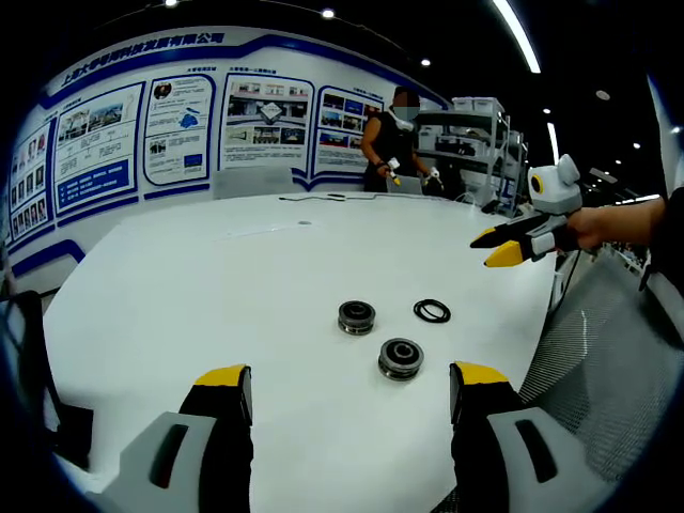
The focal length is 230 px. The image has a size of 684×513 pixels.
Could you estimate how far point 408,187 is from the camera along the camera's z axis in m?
1.704

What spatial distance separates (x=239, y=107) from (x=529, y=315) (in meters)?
2.394

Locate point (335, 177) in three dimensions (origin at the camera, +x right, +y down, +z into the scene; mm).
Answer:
(-154, -996, 2549)

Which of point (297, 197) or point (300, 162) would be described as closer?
point (297, 197)

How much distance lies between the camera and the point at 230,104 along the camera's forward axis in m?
1.501

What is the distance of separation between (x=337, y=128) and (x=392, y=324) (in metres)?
2.558

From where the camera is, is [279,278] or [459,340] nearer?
[459,340]

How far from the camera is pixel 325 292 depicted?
1.034 feet

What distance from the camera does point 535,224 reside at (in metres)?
0.240

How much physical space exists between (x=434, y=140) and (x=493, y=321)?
2.774 m

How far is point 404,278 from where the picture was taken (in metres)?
0.371

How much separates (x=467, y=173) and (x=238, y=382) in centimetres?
370.1

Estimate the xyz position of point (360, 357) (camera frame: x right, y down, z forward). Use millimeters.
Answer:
(13, 94, 210)

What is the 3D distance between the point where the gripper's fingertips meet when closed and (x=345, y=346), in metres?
0.111

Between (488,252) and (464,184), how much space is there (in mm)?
2297

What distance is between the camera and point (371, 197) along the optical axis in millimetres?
1192

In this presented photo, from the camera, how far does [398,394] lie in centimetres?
17.1

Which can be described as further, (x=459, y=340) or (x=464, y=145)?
(x=464, y=145)

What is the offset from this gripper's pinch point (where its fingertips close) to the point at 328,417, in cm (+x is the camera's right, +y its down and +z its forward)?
(-1.9, 6.3, 3.1)

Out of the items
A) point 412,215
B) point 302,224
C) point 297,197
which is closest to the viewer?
point 302,224

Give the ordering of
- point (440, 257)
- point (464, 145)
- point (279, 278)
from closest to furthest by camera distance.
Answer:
point (279, 278), point (440, 257), point (464, 145)

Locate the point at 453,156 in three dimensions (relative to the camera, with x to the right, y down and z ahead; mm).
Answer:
(1187, -1187, 2152)

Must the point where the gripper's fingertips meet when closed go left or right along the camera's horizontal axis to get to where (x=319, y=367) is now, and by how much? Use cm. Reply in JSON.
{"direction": "left", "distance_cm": 3.1}

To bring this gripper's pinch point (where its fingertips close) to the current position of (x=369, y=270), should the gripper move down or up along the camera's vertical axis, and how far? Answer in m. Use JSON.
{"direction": "up", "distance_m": 0.044}

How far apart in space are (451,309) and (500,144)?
3.289 metres

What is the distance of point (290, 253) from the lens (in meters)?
0.424

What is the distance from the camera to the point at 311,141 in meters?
2.168
